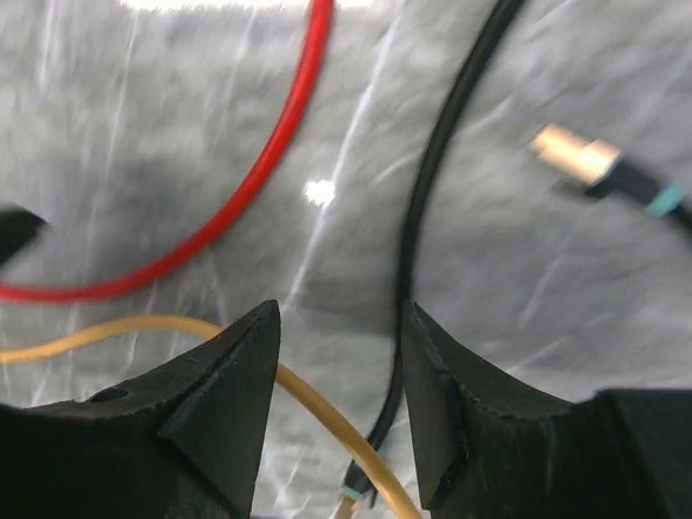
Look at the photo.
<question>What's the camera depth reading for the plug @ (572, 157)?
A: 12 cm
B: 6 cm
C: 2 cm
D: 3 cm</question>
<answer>A</answer>
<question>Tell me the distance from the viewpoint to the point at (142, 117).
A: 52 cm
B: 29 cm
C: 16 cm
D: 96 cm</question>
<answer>C</answer>
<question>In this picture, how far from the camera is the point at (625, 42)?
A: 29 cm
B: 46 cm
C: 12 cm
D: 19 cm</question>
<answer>C</answer>
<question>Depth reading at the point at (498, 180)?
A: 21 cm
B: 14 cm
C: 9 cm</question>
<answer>B</answer>
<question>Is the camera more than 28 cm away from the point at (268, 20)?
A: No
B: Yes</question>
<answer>A</answer>
